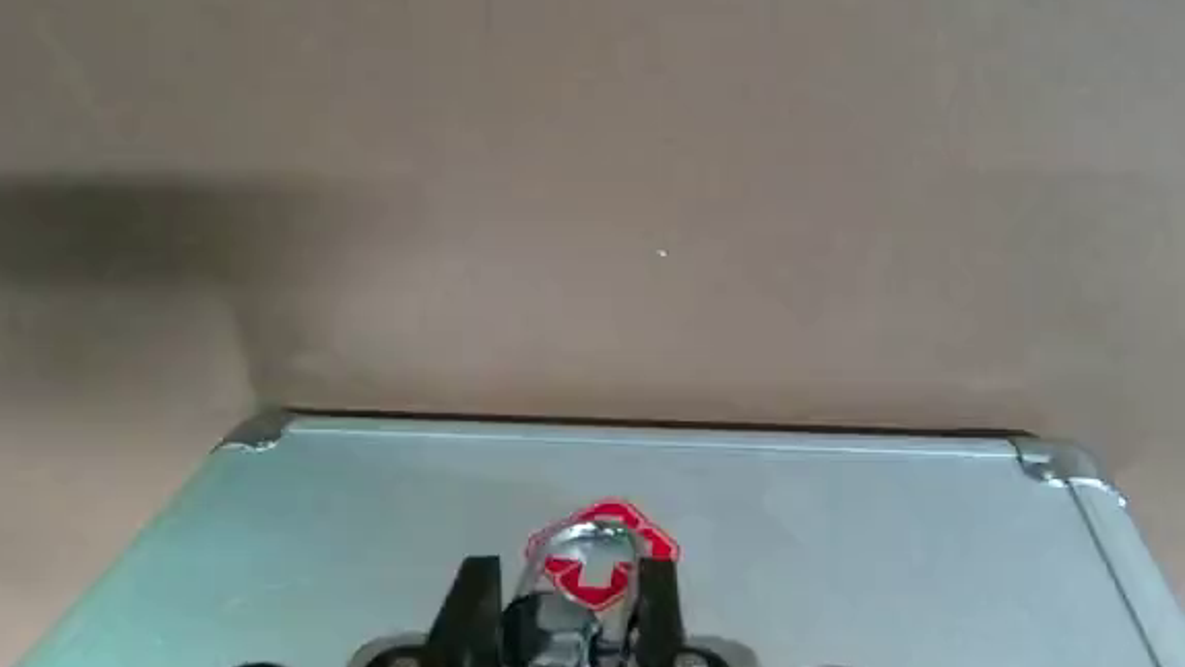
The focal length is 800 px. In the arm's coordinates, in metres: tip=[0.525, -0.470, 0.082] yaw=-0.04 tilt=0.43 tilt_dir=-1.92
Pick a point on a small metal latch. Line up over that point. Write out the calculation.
Small metal latch: at (564, 620)
Where the gripper would land: (580, 569)
Gap right in the image ≈ 0.002 m
Gap up in the image ≈ 0.009 m, ignoring height (the point only appears below the landing spot because of the viewpoint)
Image right, in the arm's axes = (cos(yaw), sin(yaw)) = (cos(-0.04), sin(-0.04)) = (0.999, -0.040)
Image up, in the arm's axes = (-sin(yaw), cos(yaw)) = (0.040, 0.999)
Move = gap right × image right + gap up × image up = 0.002 × (0.999, -0.040) + 0.009 × (0.040, 0.999) = (0.002, 0.009) m
Target = tip + move = (0.525, -0.470) + (0.002, 0.009) = (0.527, -0.461) m
Distance to move = √(0.002² + 0.009²) = 0.009 m
Already lined up (within 0.02 m)? 0.009 < 0.02, so yes
